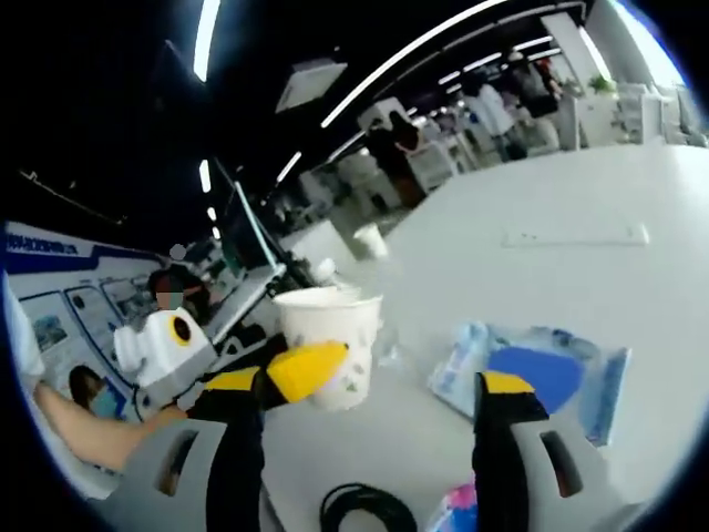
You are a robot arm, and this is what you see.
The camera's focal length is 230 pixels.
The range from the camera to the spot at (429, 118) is 2.82 meters.
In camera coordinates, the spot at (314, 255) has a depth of 1.98 meters.
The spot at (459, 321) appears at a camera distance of 0.31 meters.
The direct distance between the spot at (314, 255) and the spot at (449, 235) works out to 1.57 meters.
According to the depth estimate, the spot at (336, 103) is 3.60 meters from the camera.
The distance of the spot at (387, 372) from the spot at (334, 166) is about 4.66 meters.
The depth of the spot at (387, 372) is 0.31 meters.
